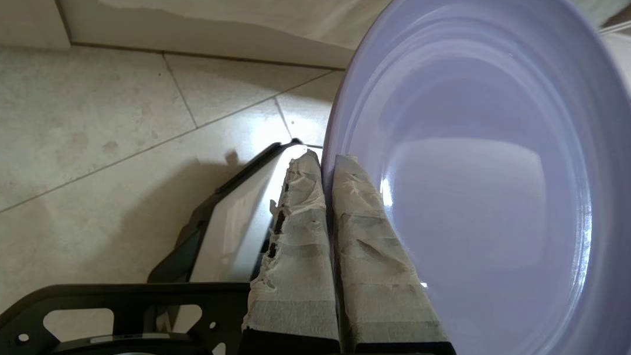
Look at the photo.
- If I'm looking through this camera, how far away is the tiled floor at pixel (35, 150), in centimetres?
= 61.3
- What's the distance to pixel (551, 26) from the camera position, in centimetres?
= 18.1
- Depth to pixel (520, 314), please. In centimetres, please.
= 18.7
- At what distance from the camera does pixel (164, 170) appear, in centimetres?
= 71.3
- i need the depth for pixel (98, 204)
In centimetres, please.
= 65.9
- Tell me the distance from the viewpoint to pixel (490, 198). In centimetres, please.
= 18.7
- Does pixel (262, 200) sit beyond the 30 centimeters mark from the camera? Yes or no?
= Yes
